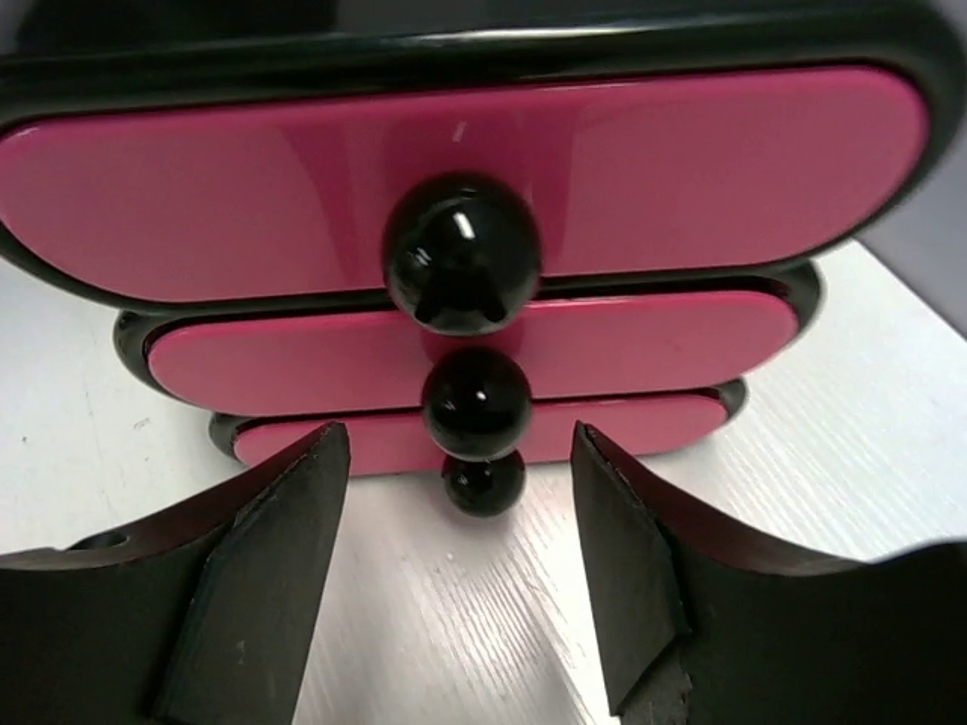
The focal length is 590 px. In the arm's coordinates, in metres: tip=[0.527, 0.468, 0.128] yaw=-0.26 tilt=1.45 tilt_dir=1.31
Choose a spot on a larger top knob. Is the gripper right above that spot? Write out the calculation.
Larger top knob: pixel (461, 252)
Where the gripper would land: (461, 463)
Offset right in the picture ≈ 0.002 m
Offset up in the picture ≈ 0.013 m
Picture right, in the arm's axes = (cos(yaw), sin(yaw)) = (cos(-0.26), sin(-0.26)) = (0.966, -0.257)
Picture up, in the arm's axes = (-sin(yaw), cos(yaw)) = (0.257, 0.966)
Move = offset right × picture right + offset up × picture up = 0.002 × (0.966, -0.257) + 0.013 × (0.257, 0.966) = (0.005, 0.012) m
Target = tip + move = (0.527, 0.468) + (0.005, 0.012) = (0.532, 0.480) m
Distance to move = √(0.005² + 0.012²) = 0.013 m
Lined up (within 0.02 m)? 0.013 < 0.02, so yes
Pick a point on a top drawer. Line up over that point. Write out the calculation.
Top drawer: pixel (727, 169)
Where the gripper would land: (461, 463)
Offset right in the picture ≈ 0.054 m
Offset up in the picture ≈ 0.030 m
Picture right, in the arm's axes = (cos(yaw), sin(yaw)) = (cos(-0.26), sin(-0.26)) = (0.966, -0.257)
Picture up, in the arm's axes = (-sin(yaw), cos(yaw)) = (0.257, 0.966)
Move = offset right × picture right + offset up × picture up = 0.054 × (0.966, -0.257) + 0.030 × (0.257, 0.966) = (0.060, 0.015) m
Target = tip + move = (0.527, 0.468) + (0.060, 0.015) = (0.587, 0.483) m
Distance to move = √(0.060² + 0.015²) = 0.062 m
Lined up before the move (within 0.02 m)? 0.062 ≥ 0.02, so no
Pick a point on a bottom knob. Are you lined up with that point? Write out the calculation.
Bottom knob: pixel (485, 490)
Where the gripper would land: (461, 463)
Offset right in the picture ≈ 0.006 m
Offset up in the picture ≈ 0.007 m, ignoring height (the point only appears below the landing spot because of the viewpoint)
Picture right, in the arm's axes = (cos(yaw), sin(yaw)) = (cos(-0.26), sin(-0.26)) = (0.966, -0.257)
Picture up, in the arm's axes = (-sin(yaw), cos(yaw)) = (0.257, 0.966)
Move = offset right × picture right + offset up × picture up = 0.006 × (0.966, -0.257) + 0.007 × (0.257, 0.966) = (0.008, 0.005) m
Target = tip + move = (0.527, 0.468) + (0.008, 0.005) = (0.535, 0.473) m
Distance to move = √(0.008² + 0.005²) = 0.009 m
Lined up (within 0.02 m)? 0.009 < 0.02, so yes
